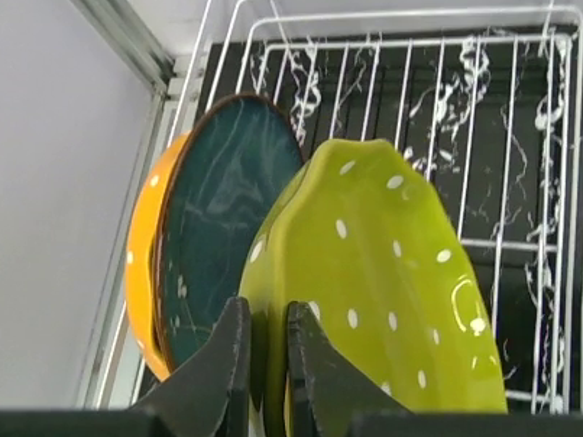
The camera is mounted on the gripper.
Prompt: Is the point at 358,44 or is the point at 481,201 the farther one from the camera? Format: JSON
Response: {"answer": "point at 358,44"}

Prompt: Is the point at 408,158 or is the point at 527,394 the farther one from the camera? Format: JSON
Response: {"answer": "point at 408,158"}

Prompt: Is the point at 38,384 or is the point at 570,401 the farther one from the camera? Format: JSON
Response: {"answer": "point at 38,384"}

